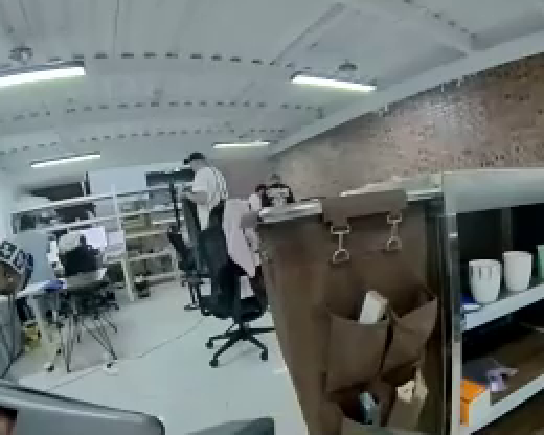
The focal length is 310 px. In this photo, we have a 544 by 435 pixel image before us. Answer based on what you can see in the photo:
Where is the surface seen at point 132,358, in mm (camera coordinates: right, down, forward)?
(-1268, 1201, 2554)

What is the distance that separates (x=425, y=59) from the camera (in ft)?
11.939

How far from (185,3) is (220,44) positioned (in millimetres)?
850

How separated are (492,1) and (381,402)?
347.3cm

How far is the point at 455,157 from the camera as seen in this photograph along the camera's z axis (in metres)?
3.512

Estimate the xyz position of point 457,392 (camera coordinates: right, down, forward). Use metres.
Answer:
(0.376, 0.351, 0.512)

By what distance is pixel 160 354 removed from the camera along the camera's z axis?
255.8 cm

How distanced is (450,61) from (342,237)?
418.4cm

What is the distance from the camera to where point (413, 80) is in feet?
13.249

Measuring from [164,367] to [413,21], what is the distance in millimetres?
3739

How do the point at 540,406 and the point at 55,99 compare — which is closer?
the point at 540,406

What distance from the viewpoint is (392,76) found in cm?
425.6

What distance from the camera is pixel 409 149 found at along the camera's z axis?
13.750 feet

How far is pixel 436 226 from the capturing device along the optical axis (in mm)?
529

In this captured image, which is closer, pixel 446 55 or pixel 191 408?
pixel 191 408

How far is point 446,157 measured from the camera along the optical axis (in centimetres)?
362.3

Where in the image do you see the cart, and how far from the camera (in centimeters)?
(381, 304), 42.5 centimeters

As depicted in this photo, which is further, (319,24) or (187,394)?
(319,24)
